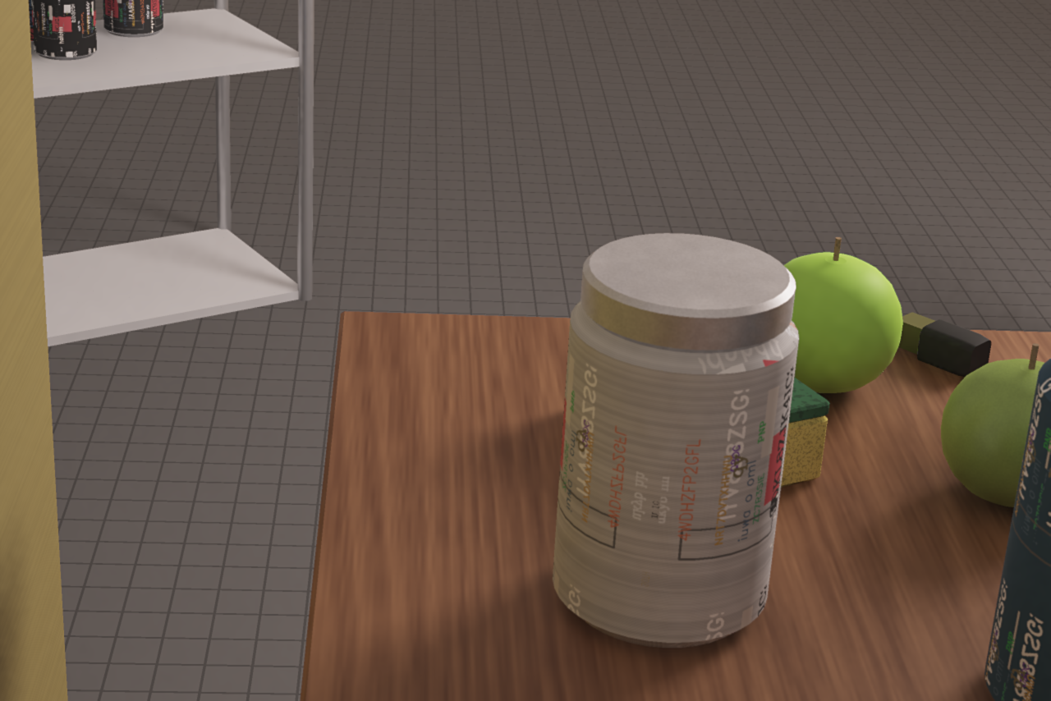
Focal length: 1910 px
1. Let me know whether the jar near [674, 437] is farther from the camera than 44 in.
no
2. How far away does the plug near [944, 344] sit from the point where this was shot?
The depth is 34 in.
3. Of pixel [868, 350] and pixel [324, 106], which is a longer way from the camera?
Pixel [324, 106] is further.
